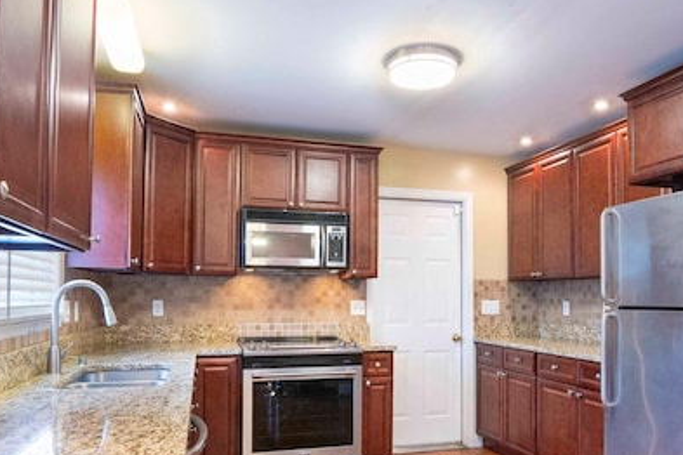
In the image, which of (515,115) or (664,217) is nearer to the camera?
(664,217)

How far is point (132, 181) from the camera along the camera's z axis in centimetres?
297

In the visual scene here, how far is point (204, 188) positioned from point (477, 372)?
2.55 metres

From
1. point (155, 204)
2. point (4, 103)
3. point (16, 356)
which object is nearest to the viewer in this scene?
point (4, 103)

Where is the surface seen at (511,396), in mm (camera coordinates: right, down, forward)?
(1249, 1242, 3673)

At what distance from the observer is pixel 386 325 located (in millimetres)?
4149

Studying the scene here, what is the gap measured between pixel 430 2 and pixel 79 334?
2.53m

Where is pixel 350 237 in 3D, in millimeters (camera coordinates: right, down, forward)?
(69, 80, 3775)

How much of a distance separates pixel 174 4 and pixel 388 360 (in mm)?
2386

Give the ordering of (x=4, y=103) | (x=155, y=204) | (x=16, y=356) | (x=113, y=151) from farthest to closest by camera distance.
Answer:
(x=155, y=204) → (x=113, y=151) → (x=16, y=356) → (x=4, y=103)

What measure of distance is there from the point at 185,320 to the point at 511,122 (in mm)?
2693

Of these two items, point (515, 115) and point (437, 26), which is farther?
point (515, 115)

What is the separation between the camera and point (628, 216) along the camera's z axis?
2580 millimetres

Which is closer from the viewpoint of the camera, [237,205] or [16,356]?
[16,356]

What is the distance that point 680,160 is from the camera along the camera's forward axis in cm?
252

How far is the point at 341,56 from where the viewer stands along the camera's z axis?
2.78 metres

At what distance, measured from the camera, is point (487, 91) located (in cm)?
314

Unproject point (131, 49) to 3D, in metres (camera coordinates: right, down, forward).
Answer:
(-0.89, -0.75, 2.39)

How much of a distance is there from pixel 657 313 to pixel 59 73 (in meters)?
2.47

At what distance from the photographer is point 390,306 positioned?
13.7 ft

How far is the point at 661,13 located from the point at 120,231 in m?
2.72

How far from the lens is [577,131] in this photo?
12.7ft

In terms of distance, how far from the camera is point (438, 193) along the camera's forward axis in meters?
4.35
